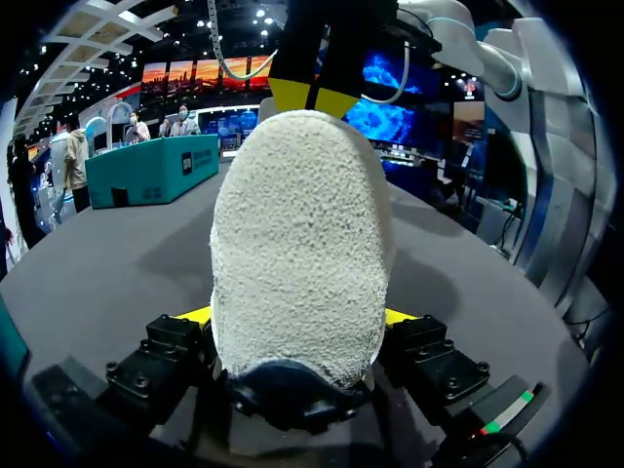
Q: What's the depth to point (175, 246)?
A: 8.8 inches.
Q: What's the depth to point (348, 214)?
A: 2.1 inches.
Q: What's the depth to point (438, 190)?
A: 124.8 inches.
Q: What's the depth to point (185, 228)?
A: 10.6 inches.
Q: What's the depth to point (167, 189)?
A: 14.0 inches.
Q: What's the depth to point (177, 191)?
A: 15.7 inches.
